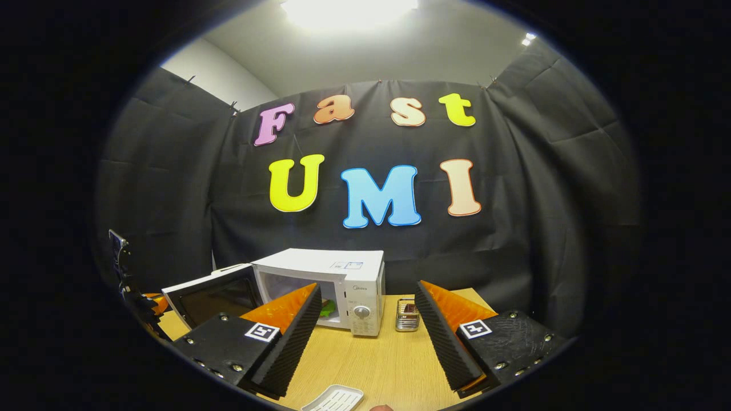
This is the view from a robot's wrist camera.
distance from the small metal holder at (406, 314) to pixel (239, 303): 50 cm
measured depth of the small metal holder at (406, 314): 44 cm
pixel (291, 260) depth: 57 cm
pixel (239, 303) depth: 38 cm
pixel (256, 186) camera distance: 88 cm
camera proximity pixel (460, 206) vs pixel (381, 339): pixel (381, 339)
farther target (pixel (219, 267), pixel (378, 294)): pixel (219, 267)
